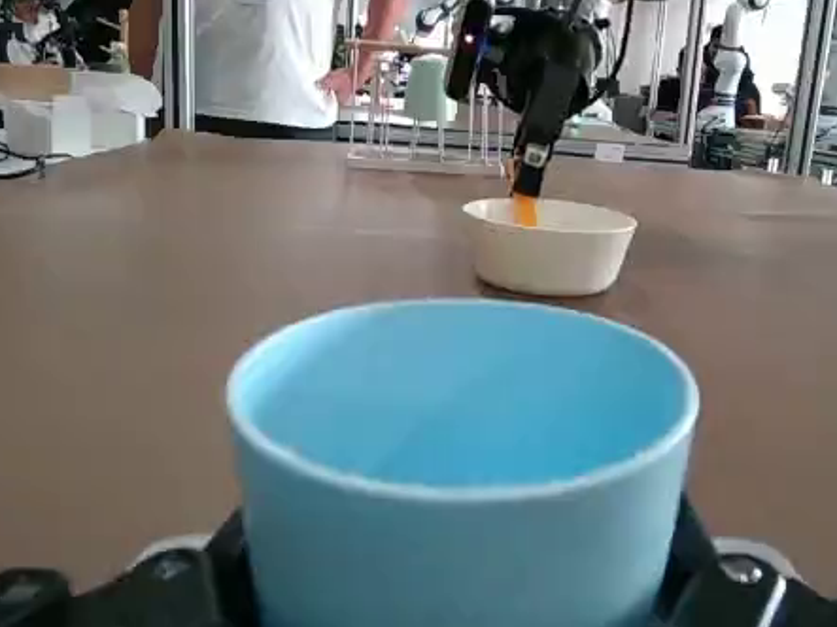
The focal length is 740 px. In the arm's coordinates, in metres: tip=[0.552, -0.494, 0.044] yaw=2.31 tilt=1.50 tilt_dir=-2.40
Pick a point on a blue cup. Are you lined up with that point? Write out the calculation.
Blue cup: at (456, 508)
Going straight down, the gripper lands at: (478, 482)
Offset right in the image ≈ 0.000 m
Offset up in the image ≈ -0.068 m
Image right, in the arm's axes = (cos(yaw), sin(yaw)) = (cos(2.31), sin(2.31)) = (-0.674, 0.739)
Image up, in the arm's axes = (-sin(yaw), cos(yaw)) = (-0.739, -0.674)
Move = offset right × image right + offset up × image up = 0.000 × (-0.674, 0.739) + (-0.068) × (-0.739, -0.674) = (0.050, 0.046) m
Goal = tip + move = (0.552, -0.494) + (0.050, 0.046) = (0.602, -0.448) m
Distance to move = √(0.050² + 0.046²) = 0.068 m
Lined up (within 0.02 m)? 0.068 ≥ 0.02, so no
